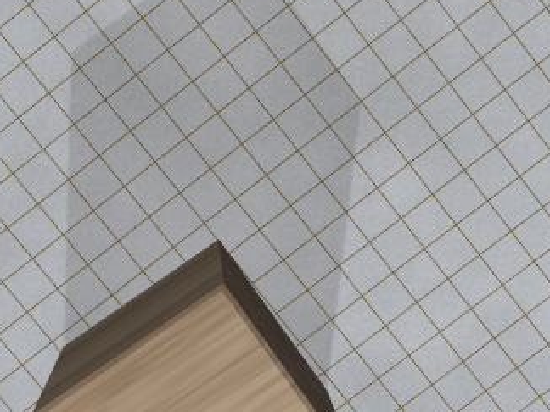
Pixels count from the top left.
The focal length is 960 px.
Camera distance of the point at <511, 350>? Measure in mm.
215

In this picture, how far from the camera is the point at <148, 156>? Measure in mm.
202

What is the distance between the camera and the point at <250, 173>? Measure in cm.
20

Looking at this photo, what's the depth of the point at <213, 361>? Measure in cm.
17

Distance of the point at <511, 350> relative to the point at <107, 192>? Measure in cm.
9

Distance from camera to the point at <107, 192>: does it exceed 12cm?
Yes.

